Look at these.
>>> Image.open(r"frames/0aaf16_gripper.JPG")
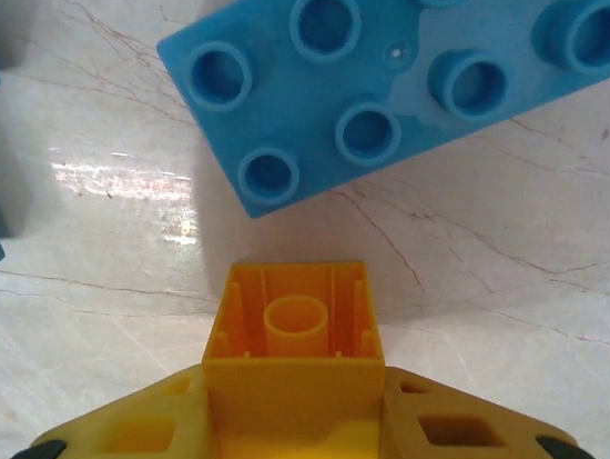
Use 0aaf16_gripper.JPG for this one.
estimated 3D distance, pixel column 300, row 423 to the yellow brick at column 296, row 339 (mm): 15
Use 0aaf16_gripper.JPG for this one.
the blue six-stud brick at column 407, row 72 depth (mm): 63
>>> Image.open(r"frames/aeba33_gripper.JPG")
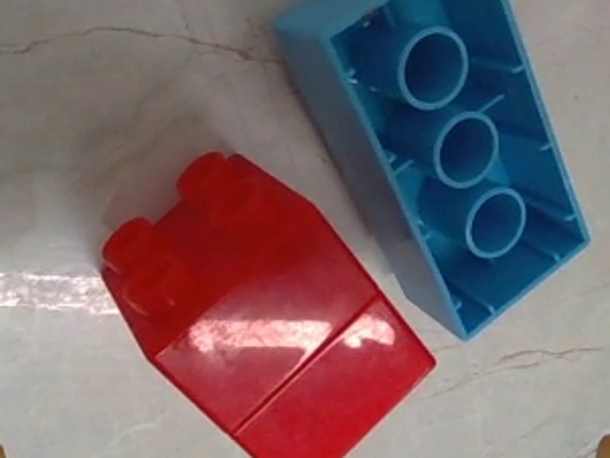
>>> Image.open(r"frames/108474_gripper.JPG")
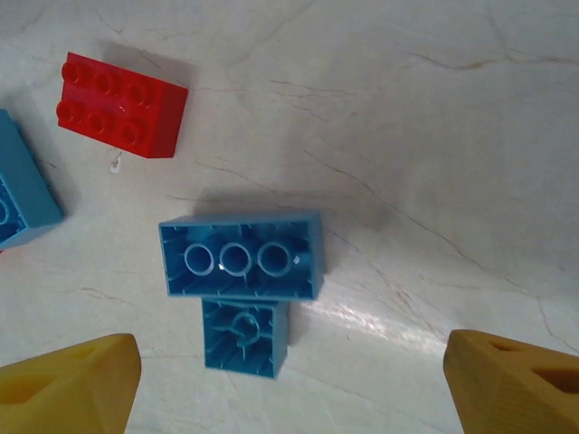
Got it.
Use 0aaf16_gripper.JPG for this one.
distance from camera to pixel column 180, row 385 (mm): 81
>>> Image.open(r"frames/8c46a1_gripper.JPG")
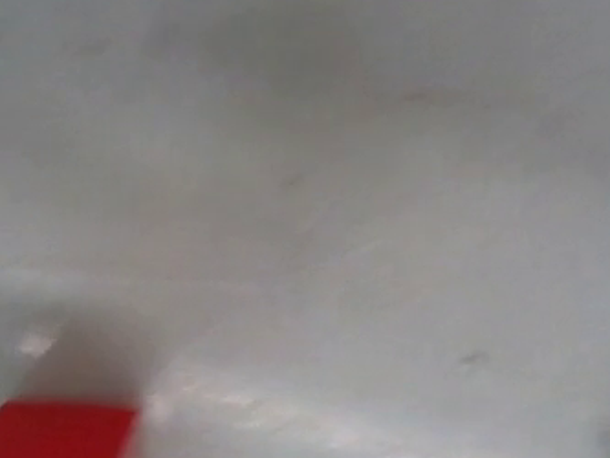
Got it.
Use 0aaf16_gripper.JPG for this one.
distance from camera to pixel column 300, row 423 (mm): 78
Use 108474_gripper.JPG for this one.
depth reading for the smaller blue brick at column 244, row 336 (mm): 153
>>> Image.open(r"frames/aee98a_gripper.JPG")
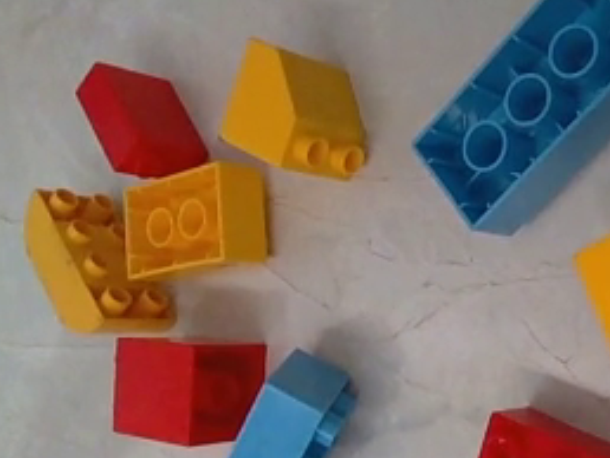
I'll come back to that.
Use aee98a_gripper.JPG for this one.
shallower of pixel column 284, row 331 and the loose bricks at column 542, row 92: loose bricks at column 542, row 92
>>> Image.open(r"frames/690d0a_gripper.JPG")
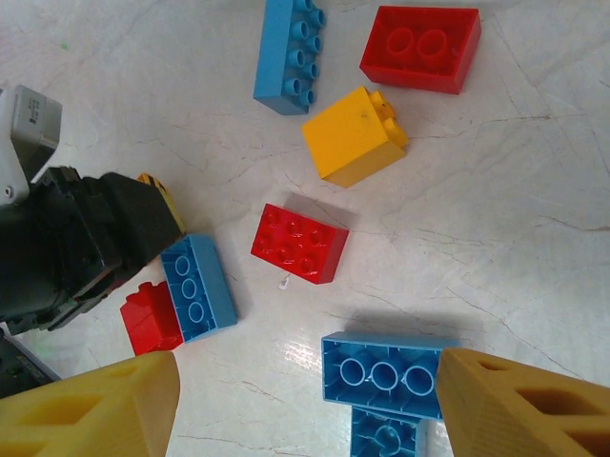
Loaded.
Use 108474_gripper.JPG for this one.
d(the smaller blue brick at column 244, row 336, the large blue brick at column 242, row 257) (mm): 36
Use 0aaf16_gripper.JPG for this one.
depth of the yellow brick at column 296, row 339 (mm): 83
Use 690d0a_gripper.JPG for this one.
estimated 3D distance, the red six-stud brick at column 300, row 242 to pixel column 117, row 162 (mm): 210
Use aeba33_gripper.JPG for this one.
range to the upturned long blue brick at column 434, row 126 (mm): 129
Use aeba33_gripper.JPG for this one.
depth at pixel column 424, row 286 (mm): 144
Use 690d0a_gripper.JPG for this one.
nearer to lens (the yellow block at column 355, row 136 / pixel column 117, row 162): yellow block at column 355, row 136
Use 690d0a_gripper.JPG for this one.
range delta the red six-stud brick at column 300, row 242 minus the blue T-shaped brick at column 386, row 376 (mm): 27
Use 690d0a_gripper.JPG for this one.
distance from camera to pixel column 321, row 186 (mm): 222
